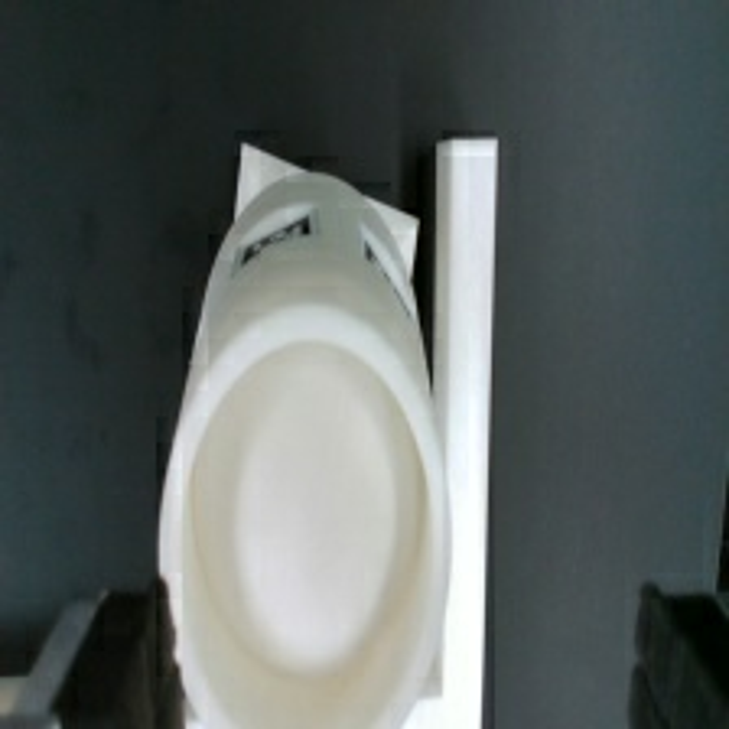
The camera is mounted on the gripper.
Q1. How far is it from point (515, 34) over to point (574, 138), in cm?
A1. Roughly 4.2 cm

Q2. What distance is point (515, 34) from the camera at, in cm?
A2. Roughly 25.1 cm

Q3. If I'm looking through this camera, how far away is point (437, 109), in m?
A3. Roughly 0.251 m

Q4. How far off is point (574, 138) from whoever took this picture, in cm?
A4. Roughly 26.0 cm

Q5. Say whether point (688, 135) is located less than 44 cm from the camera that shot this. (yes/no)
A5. Yes

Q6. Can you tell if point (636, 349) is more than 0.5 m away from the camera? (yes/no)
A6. No

